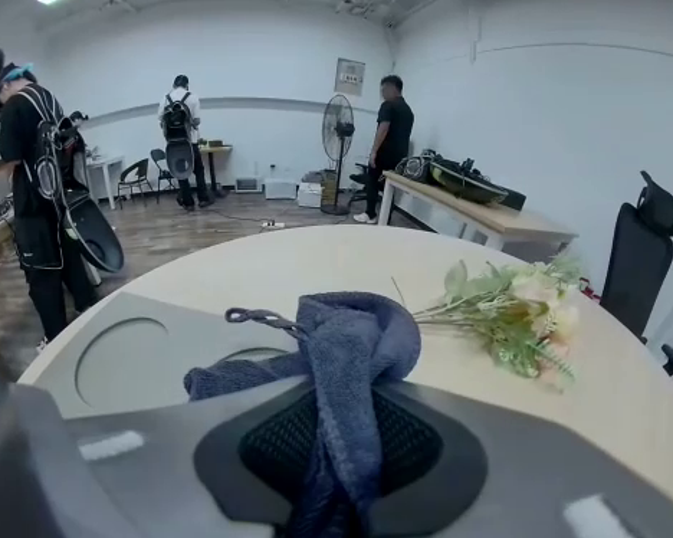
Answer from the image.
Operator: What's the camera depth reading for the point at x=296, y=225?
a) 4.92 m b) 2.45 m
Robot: b
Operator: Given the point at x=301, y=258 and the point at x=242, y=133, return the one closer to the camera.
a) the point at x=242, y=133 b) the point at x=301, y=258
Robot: b
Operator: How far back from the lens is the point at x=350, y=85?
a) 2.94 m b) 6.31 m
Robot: a
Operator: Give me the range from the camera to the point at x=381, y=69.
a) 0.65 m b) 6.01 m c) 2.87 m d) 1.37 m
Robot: c
